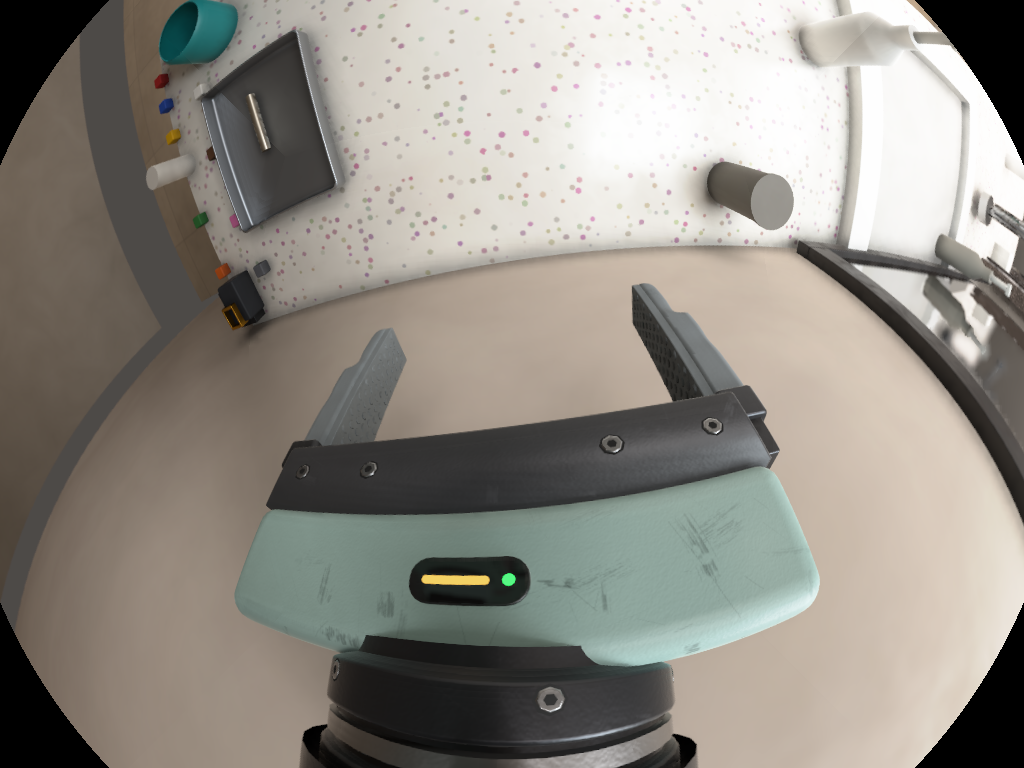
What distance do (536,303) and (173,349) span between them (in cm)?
107.9

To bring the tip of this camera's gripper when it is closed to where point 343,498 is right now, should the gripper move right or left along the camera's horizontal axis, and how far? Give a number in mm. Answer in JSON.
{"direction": "left", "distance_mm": 35}

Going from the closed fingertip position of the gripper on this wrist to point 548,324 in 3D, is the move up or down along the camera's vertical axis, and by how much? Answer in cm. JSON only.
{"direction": "up", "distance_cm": 2.8}

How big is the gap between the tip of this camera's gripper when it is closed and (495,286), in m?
0.266

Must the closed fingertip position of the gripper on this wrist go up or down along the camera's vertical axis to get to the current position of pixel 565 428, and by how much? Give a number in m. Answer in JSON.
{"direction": "down", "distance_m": 0.037}

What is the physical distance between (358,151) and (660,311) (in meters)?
0.448

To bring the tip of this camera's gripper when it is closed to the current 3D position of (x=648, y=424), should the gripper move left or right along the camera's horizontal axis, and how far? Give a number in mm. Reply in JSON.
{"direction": "right", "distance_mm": 27}

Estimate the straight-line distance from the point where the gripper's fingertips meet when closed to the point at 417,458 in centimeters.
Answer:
9.6

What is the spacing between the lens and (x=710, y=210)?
0.384 meters

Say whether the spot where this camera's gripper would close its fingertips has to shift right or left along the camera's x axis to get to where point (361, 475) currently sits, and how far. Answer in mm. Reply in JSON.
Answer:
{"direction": "left", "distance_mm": 32}

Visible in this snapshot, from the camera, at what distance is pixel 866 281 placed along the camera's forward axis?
0.258 metres

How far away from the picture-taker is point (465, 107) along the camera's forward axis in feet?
1.026

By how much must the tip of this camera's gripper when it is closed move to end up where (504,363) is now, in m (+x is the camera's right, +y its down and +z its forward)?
(-0.006, 0.011, 0.129)

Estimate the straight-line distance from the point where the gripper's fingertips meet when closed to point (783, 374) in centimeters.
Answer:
23.0

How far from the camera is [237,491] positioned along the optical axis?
0.701 ft

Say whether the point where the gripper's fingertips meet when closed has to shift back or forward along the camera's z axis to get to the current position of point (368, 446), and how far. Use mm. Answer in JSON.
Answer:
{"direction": "back", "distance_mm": 78}

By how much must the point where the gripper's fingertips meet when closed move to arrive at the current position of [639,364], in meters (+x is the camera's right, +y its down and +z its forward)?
(0.100, 0.013, 0.100)

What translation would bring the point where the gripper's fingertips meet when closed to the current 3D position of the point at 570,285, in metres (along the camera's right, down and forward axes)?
(0.067, -0.085, 0.219)

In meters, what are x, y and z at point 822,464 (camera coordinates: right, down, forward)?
(0.202, 0.052, 0.148)

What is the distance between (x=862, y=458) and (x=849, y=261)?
0.458 m
